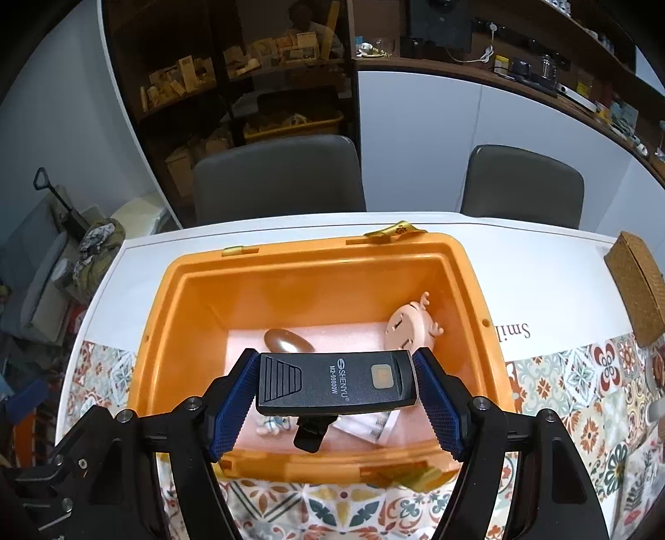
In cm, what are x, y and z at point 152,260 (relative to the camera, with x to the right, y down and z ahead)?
(-40.5, -5.7, 45.9)

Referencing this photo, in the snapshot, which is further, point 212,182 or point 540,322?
point 212,182

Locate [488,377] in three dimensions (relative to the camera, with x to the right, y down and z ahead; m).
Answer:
(0.108, 0.065, 0.150)

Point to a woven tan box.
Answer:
(636, 286)

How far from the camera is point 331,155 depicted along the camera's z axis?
465 mm

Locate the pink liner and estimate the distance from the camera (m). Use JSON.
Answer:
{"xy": [345, 336], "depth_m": 0.317}

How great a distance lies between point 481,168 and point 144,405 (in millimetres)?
603

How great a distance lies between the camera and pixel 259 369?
0.10m

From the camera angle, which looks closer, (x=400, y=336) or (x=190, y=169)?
(x=400, y=336)

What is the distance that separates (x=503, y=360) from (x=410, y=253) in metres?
0.13

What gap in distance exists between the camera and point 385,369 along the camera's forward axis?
0.10 m

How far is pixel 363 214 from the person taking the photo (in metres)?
0.47

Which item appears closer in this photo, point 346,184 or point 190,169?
point 346,184

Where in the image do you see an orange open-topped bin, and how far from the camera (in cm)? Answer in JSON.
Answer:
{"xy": [174, 299], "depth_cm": 22.2}

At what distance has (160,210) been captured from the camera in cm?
104.2

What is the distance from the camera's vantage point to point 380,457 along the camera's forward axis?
0.13 m

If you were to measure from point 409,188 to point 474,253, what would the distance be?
541 millimetres

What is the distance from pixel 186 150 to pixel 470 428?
123.4cm

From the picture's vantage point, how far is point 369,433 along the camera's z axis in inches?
9.36

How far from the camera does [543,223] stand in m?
0.45
